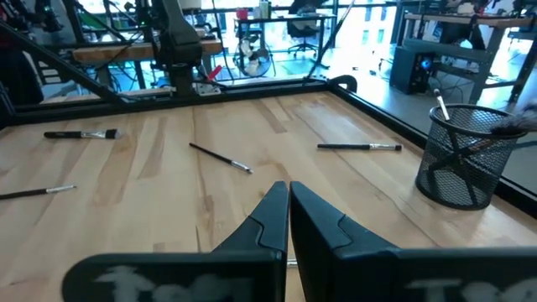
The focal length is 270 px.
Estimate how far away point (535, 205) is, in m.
0.296
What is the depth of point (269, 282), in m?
0.034
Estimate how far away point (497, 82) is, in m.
2.826
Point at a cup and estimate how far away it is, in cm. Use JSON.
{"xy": [464, 159], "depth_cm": 29.3}
